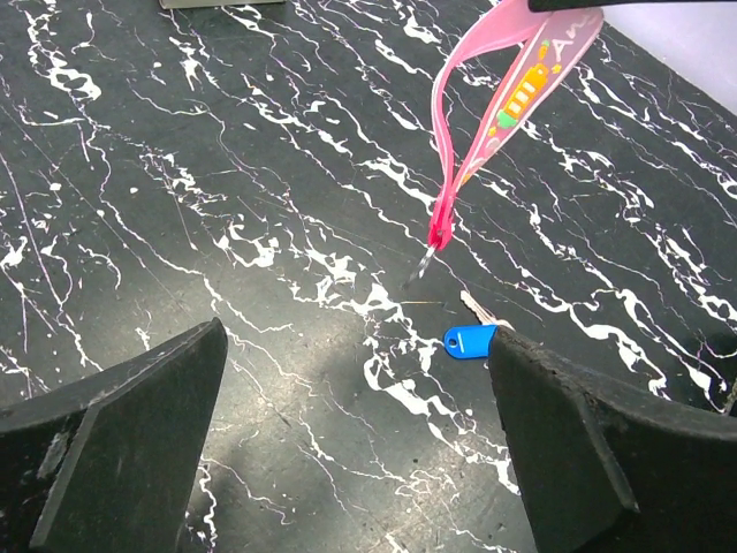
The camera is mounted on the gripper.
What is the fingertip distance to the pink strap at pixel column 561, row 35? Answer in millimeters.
116mm
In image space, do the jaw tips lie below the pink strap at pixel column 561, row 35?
yes
